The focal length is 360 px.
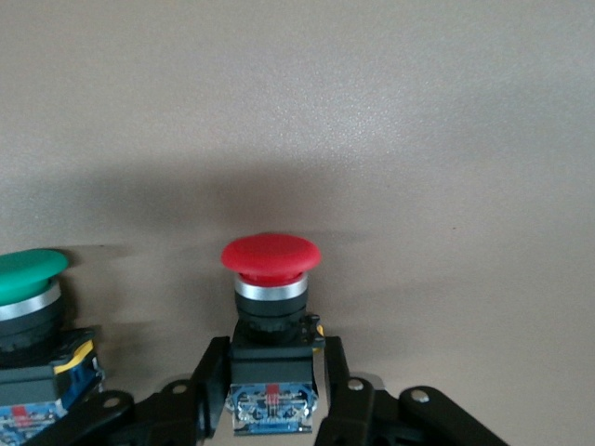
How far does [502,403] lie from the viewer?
0.183 m

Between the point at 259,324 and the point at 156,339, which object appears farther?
the point at 156,339

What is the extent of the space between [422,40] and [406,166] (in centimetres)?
5.2

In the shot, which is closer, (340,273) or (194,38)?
(194,38)

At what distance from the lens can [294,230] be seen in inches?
6.34

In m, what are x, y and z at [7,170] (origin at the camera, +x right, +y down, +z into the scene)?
(-0.122, -0.023, 0.149)

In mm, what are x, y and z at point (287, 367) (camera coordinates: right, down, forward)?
(-5, 58, 146)

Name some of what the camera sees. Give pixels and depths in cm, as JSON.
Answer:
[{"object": "red button", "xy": [271, 316], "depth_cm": 14.5}]

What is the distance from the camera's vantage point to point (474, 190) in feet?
0.528

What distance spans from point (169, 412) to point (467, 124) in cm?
15.6

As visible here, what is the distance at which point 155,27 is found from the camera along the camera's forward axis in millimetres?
141

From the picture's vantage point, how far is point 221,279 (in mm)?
164

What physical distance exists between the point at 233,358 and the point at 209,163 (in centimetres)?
8.1

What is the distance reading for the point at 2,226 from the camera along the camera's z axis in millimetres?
154

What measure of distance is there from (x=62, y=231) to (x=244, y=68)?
105mm

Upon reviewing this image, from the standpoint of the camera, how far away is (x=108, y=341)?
0.550ft

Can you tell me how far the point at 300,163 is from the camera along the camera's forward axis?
15.5 centimetres
